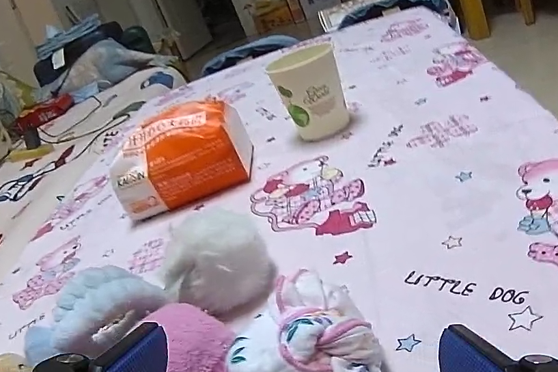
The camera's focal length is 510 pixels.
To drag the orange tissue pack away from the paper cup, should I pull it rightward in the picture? no
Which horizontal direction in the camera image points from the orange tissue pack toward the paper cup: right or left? right
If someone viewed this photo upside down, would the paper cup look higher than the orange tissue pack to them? no
